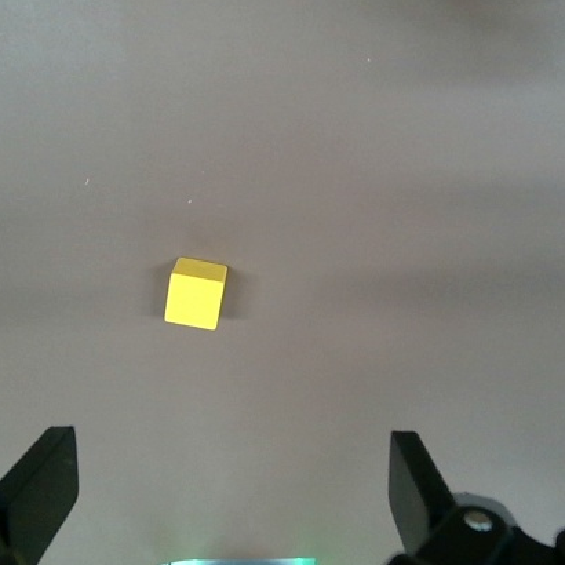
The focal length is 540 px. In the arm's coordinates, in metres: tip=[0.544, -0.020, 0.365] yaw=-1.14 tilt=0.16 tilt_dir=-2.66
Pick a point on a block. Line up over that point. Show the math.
Block: pixel (197, 281)
Going straight down, the gripper lands at: (254, 207)
Offset right in the image ≈ -0.051 m
Offset up in the image ≈ -0.057 m
Image right, in the arm's axes = (cos(yaw), sin(yaw)) = (cos(-1.14), sin(-1.14)) = (0.418, -0.909)
Image up, in the arm's axes = (-sin(yaw), cos(yaw)) = (0.909, 0.418)
Move = offset right × image right + offset up × image up = -0.051 × (0.418, -0.909) + (-0.057) × (0.909, 0.418) = (-0.073, 0.023) m
New position = tip + move = (0.544, -0.020) + (-0.073, 0.023) = (0.471, 0.003) m
Length of the move = √((-0.073)² + 0.023²) = 0.077 m
Lined up before the move (within 0.02 m)? 0.077 ≥ 0.02, so no
